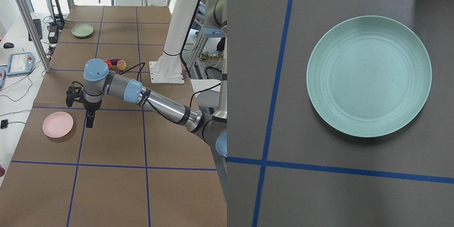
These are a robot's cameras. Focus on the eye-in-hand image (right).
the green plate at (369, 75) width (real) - 23.9 cm
